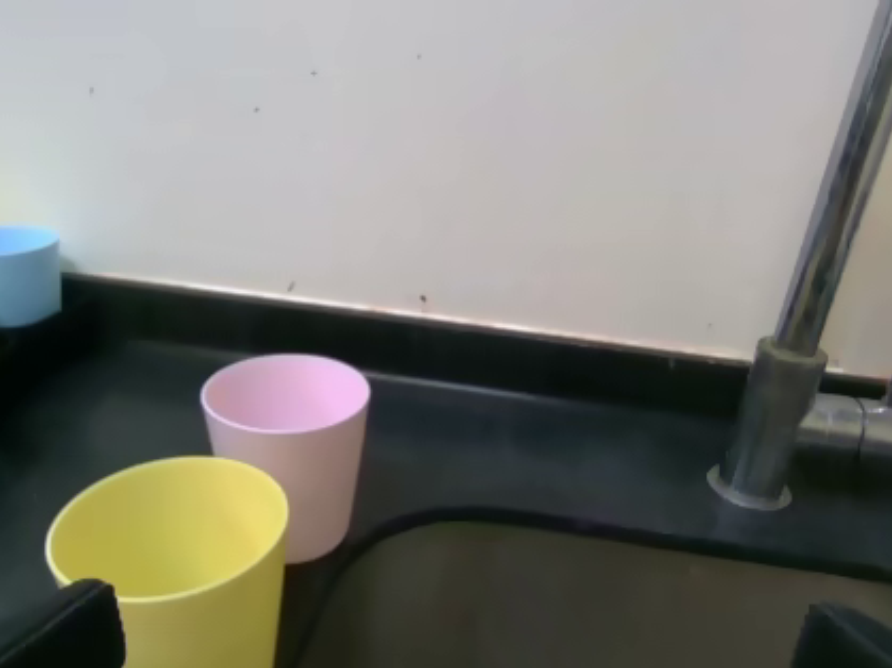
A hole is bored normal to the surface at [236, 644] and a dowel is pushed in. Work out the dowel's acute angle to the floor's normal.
approx. 84°
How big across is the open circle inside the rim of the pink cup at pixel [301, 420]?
approx. 66 mm
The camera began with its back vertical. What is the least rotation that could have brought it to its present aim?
approx. 24°
